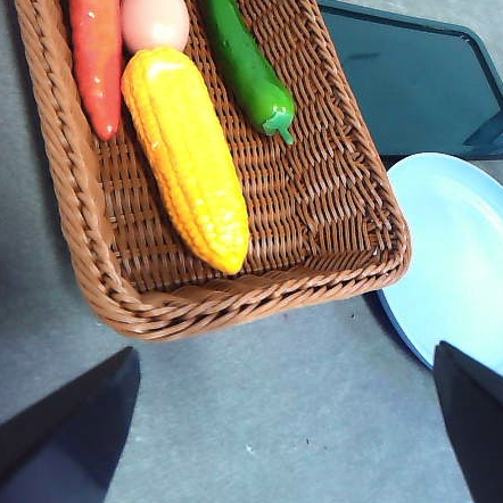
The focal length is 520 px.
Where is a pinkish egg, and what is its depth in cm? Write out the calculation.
Position in the image: (154, 15)
Edge pixels: (121, 16), (187, 13)
Size in pixels = sqrt((187 - 121)^2 + (16 - 13)^2) = 66 px
Actual size ≈ 4.1 cm
Distance = focal length * actual size / size in pixels = 520 * 4.1 / 66 = 32.3 cm
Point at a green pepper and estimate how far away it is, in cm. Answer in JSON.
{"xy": [239, 58], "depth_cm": 35.7}
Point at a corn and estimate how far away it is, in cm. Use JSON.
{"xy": [186, 155], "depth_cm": 28.0}
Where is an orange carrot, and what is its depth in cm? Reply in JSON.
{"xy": [96, 29], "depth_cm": 29.7}
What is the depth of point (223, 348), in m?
0.305
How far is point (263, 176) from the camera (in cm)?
35.6
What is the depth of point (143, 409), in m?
0.271
